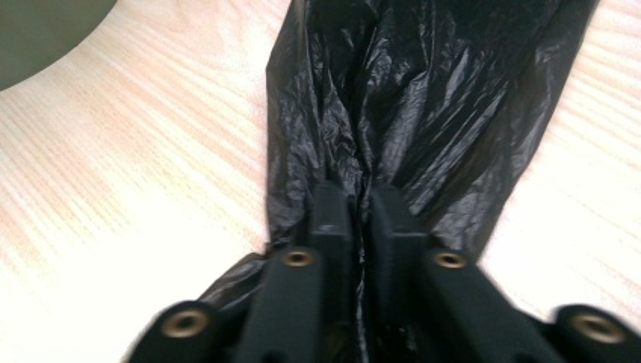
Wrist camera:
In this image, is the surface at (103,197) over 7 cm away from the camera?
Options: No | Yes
Yes
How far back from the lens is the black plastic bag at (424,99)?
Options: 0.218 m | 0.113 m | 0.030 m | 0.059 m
0.113 m
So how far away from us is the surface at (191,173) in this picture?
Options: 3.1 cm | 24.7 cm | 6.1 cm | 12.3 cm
12.3 cm
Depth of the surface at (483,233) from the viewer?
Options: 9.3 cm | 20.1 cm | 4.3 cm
9.3 cm
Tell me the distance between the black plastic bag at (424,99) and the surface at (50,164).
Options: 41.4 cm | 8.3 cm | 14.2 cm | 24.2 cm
14.2 cm
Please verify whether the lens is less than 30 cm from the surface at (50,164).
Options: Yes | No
Yes
